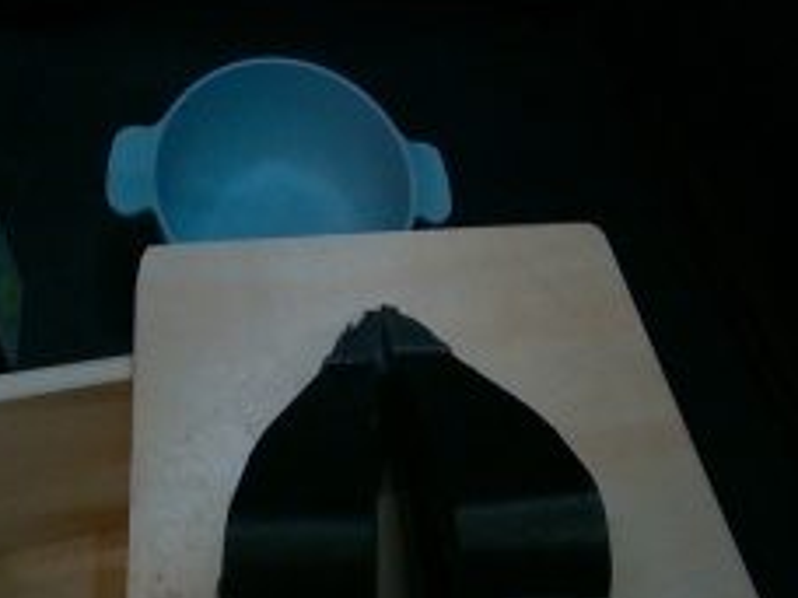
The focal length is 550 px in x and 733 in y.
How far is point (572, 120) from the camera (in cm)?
41.3
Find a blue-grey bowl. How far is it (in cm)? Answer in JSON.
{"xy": [267, 166], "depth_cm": 31.2}
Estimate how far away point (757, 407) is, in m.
0.33
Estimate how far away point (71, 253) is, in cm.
28.4
